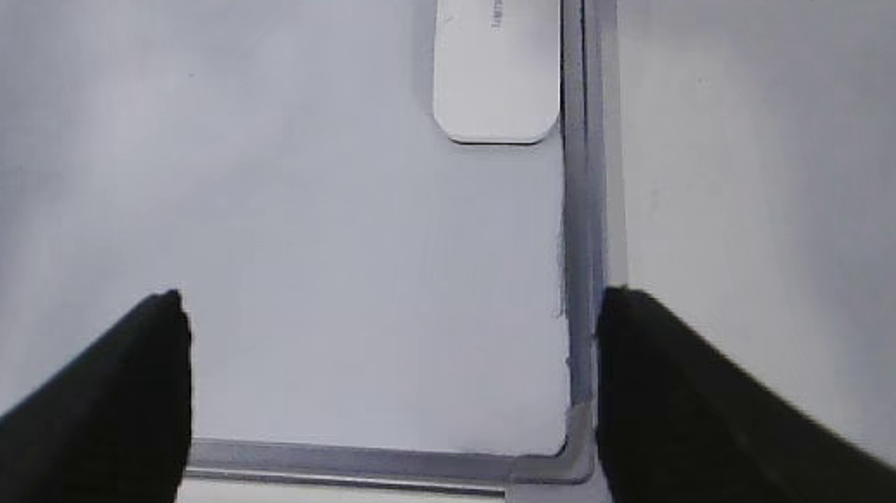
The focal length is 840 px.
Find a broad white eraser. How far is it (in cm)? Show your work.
Location: (498, 18)
Opposite edges: (437, 22), (559, 25)
Size in the image = √((559 - 437)² + (25 - 22)²) = 122 px
Real size ≈ 6.2 cm
Distance from the camera = focal length · real size / size in the image = 840 · 6.2 / 122 = 42.7 cm
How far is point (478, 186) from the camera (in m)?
0.423
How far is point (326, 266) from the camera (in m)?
0.422
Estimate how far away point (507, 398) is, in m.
0.388
